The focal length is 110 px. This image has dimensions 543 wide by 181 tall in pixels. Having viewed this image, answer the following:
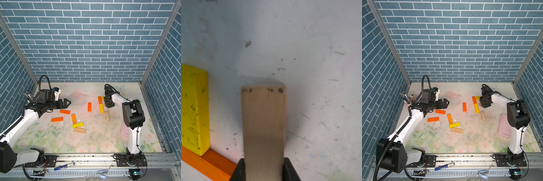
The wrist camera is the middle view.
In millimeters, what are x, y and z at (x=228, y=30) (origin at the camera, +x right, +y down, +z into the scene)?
(-32, -41, 85)

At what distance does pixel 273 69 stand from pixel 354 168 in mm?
92

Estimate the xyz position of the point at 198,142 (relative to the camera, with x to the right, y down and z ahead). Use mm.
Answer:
(-79, 52, 114)

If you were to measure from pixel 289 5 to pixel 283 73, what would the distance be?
3.7cm

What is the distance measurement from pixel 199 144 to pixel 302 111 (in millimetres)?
112

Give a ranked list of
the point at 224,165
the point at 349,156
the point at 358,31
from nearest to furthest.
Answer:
the point at 358,31 → the point at 349,156 → the point at 224,165

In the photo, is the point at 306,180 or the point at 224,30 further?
the point at 306,180

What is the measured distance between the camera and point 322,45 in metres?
0.072

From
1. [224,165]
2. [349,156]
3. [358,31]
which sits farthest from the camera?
[224,165]

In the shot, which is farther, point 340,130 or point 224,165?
point 224,165

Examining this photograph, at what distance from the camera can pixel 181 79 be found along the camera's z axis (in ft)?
0.304

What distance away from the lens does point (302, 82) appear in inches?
3.21

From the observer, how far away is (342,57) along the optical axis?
7.2 cm

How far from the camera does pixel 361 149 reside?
8.4 centimetres

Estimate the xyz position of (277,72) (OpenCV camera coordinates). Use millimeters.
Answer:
(4, -12, 84)

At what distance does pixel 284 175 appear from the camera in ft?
0.275

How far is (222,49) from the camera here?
9.1 cm

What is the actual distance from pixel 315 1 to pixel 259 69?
0.049 m

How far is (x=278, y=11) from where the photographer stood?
0.241 ft

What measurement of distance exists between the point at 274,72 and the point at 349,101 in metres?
0.051

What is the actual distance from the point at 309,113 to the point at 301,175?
0.061 meters

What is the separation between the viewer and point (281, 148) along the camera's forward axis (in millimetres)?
79

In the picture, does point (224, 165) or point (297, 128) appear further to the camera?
point (224, 165)
